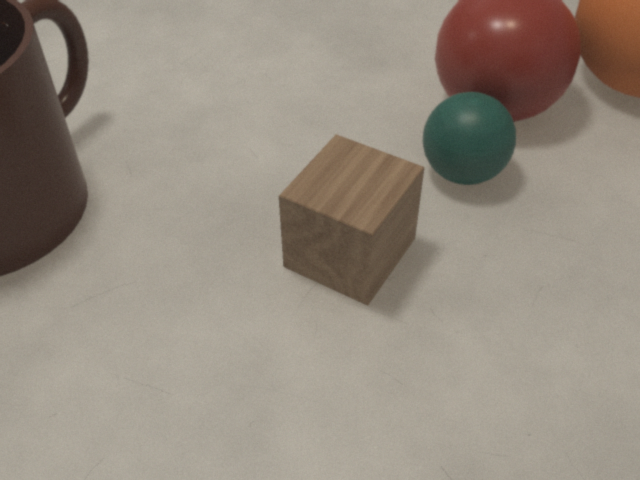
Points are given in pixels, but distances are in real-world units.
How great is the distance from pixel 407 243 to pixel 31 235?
0.160m

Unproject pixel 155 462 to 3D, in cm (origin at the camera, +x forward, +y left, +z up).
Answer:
(25.0, 5.7, -7.7)

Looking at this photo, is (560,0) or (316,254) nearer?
(316,254)

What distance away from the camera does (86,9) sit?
1.512 feet

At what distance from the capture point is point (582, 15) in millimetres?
371

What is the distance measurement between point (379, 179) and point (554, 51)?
0.116 m

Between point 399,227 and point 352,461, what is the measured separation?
0.310 feet

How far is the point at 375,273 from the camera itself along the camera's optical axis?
0.287 meters

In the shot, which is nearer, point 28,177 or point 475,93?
point 28,177

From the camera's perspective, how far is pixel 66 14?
330mm

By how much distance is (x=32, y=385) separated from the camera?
27.1 cm

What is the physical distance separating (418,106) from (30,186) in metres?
0.202

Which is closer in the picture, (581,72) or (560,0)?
(560,0)

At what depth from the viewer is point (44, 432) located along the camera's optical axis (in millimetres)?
258

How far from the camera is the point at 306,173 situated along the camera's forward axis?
0.943 ft

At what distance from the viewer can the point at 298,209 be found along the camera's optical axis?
0.278 metres

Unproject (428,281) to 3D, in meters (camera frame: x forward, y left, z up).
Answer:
(0.305, -0.046, -0.018)
